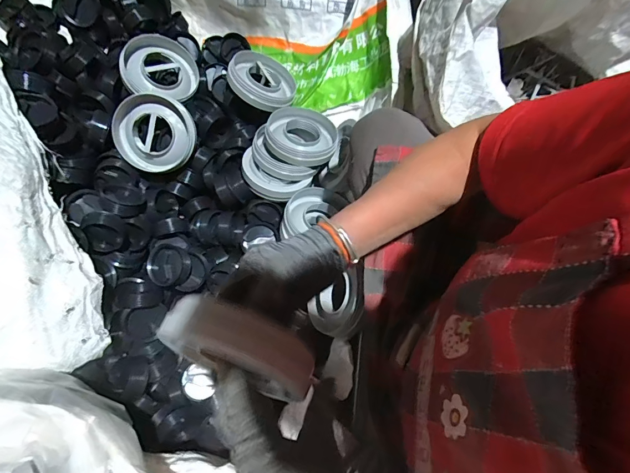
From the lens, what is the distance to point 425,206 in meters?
0.36

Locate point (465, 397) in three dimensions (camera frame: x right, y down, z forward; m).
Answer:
(0.101, 0.108, 0.240)

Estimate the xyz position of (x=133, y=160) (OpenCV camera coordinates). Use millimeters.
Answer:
(-324, -136, 639)

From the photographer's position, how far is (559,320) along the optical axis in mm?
182

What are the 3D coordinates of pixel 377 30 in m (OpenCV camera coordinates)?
(0.120, -0.392, 0.679)

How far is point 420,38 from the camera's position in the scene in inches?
21.87

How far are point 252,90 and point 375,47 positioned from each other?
25.2 cm

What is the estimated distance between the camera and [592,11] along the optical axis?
20.54 inches

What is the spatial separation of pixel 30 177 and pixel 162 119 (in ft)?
0.72

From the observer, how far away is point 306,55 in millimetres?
788

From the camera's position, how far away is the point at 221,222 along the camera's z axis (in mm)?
673

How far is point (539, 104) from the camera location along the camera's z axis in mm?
316

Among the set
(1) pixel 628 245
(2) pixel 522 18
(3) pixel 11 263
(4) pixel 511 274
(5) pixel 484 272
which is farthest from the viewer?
(2) pixel 522 18

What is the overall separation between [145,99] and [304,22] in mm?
389

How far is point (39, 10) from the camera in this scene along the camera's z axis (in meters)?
0.73

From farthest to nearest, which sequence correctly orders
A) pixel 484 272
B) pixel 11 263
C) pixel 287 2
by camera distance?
pixel 287 2 → pixel 11 263 → pixel 484 272

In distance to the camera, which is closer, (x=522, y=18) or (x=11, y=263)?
(x=11, y=263)

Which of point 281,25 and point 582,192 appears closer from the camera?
point 582,192

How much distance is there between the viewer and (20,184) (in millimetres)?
480

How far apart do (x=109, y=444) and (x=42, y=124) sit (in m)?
0.49

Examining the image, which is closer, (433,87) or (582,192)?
(582,192)

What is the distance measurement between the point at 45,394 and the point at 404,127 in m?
0.56

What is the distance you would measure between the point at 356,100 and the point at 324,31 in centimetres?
19.0
